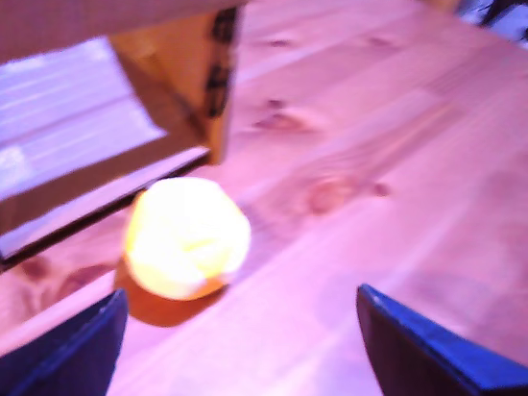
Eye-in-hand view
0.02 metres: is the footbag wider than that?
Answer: yes
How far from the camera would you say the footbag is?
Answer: about 0.189 metres
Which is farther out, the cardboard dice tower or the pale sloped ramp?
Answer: the pale sloped ramp
